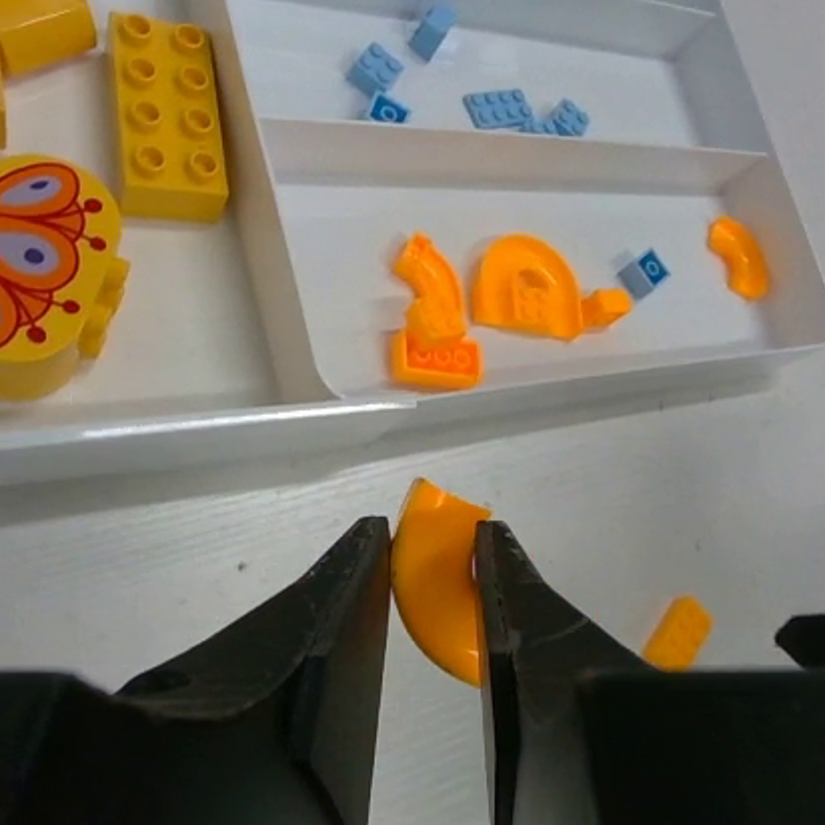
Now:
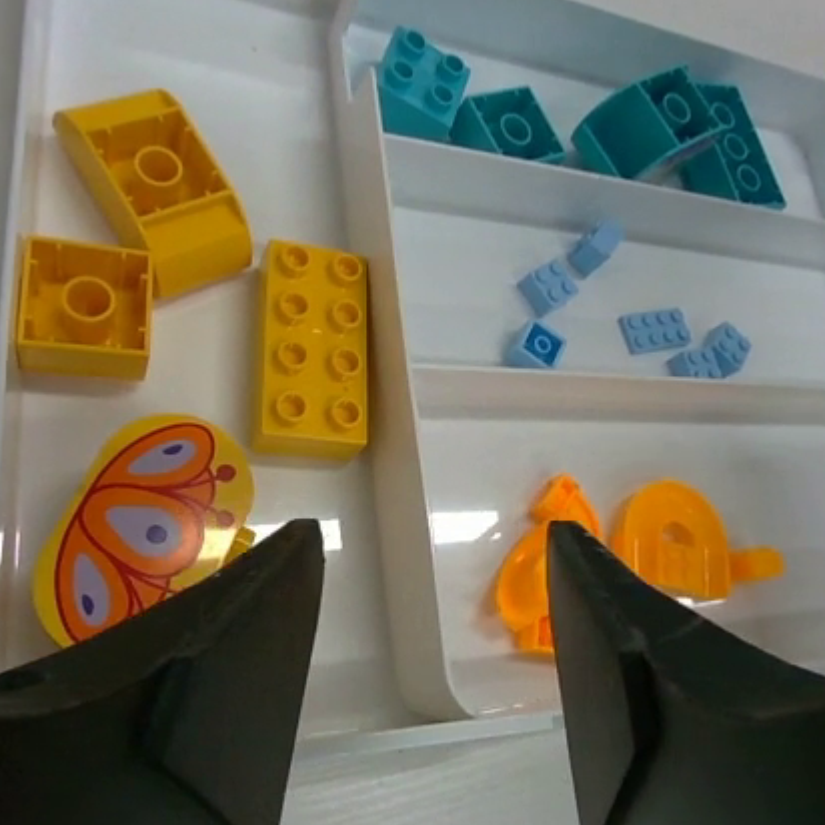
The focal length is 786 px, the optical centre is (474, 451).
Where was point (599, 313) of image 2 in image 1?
[443, 91]
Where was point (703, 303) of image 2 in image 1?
[543, 85]
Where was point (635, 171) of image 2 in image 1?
out of view
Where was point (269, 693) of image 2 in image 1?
on the gripper
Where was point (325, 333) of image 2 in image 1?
[175, 94]
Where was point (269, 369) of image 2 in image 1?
[125, 127]
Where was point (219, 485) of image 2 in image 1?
[88, 216]
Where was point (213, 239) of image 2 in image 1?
[53, 13]
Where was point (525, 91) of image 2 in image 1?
out of view
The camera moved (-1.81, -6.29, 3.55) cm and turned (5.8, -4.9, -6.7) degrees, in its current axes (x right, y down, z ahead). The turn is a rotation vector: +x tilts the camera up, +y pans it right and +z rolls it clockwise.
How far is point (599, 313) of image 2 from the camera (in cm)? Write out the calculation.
Same point in image 1: (443, 91)
Lens distortion: small
Without the rotation = (443, 91) rotated by (-5.8, 4.9, 6.7) degrees = (546, 185)
Parallax in y = 185 - 313 = -128 px
Pixels from centre = 185 - 451 = -266 px
Depth = (focal length * move down - pixels from centre * move ahead) / parallax = (786 * (-6.29) - (-266) * 3.55) / (-128) = (-4943.94 - (-944.3)) / (-128) = -3999.64 / (-128) = 31.2 cm
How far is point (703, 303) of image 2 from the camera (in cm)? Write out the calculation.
Same point in image 1: (543, 85)
Lens distortion: small
Without the rotation = (543, 85) rotated by (-5.8, 4.9, 6.7) degrees = (644, 187)
Parallax in y = 187 - 303 = -116 px
Pixels from centre = 187 - 451 = -264 px
Depth = (focal length * move down - pixels from centre * move ahead) / parallax = (786 * (-6.29) - (-264) * 3.55) / (-116) = (-4943.94 - (-937.2)) / (-116) = -4006.74 / (-116) = 34.5 cm
